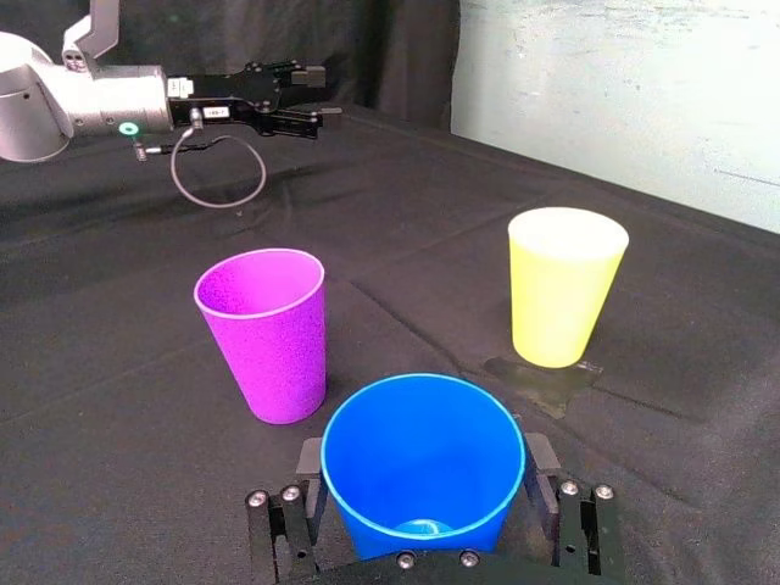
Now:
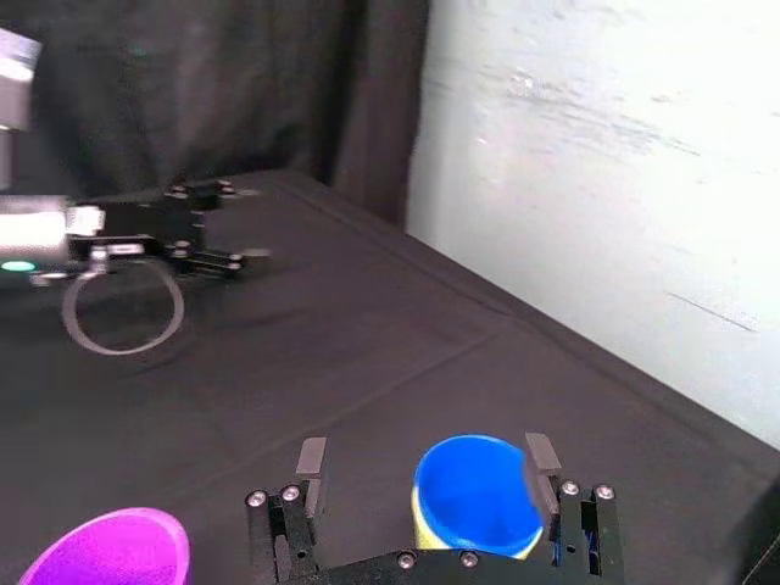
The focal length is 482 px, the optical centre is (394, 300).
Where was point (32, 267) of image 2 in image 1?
[139, 130]
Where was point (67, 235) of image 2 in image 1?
[167, 98]
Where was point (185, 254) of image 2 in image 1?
[269, 110]
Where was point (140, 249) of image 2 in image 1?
[229, 112]
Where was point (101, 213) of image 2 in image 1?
[191, 83]
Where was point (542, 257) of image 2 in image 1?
[588, 162]
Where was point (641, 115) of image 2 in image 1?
out of view
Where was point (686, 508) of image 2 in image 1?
[753, 293]
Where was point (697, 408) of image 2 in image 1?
[758, 231]
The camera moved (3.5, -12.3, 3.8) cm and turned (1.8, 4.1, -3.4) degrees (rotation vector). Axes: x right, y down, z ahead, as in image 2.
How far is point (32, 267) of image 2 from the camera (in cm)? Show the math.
Same point in image 1: (139, 130)
Lens distortion: small
Corrected for the turn = (139, 130) rotated by (-1.8, -4.1, 3.4) degrees = (107, 124)
Shift in y = 124 − 267 = -143 px
Pixels from centre = 124 − 300 = -176 px
Depth = (focal length × move down − pixels from centre × move ahead) / shift = (482 × (-12.3) − (-176) × 3.8) / (-143) = (-5928.6 − (-668.8)) / (-143) = -5259.8 / (-143) = 36.8 cm
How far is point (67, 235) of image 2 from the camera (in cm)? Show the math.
Same point in image 1: (167, 98)
Lens distortion: small
Corrected for the turn = (167, 98) rotated by (-1.8, -4.1, 3.4) degrees = (139, 94)
Shift in y = 94 − 235 = -141 px
Pixels from centre = 94 − 300 = -206 px
Depth = (focal length × move down − pixels from centre × move ahead) / shift = (482 × (-12.3) − (-206) × 3.8) / (-141) = (-5928.6 − (-782.8)) / (-141) = -5145.8 / (-141) = 36.5 cm
